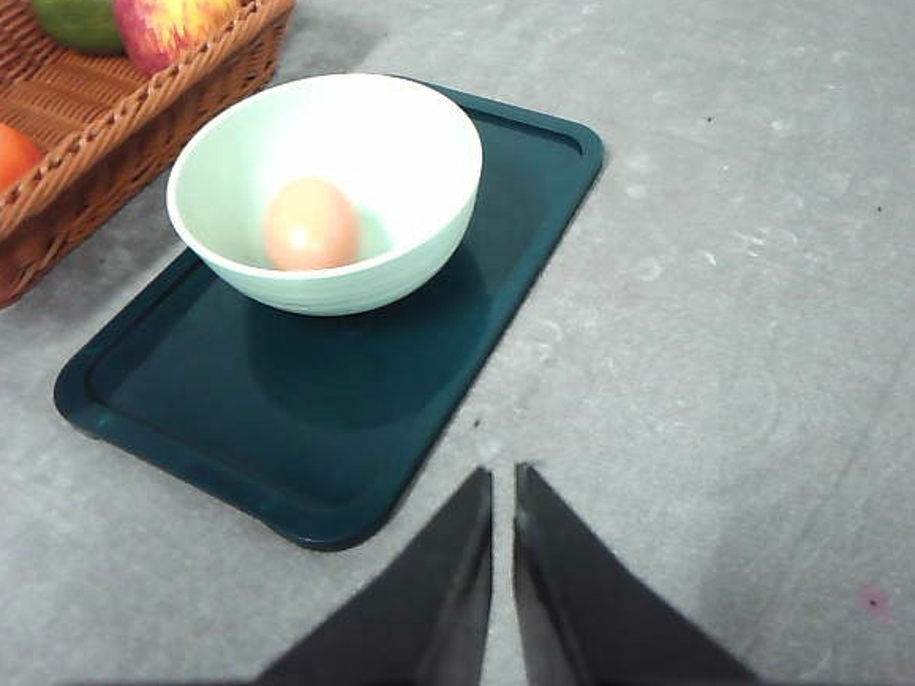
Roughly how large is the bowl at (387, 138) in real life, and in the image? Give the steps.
Real size ≈ 12.3 cm
Opposite edges: (166, 194), (476, 194)
Size in the image = 476 - 166 = 310 px
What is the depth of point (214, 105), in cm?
40.4
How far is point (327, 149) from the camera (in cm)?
34.8
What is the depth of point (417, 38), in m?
0.481
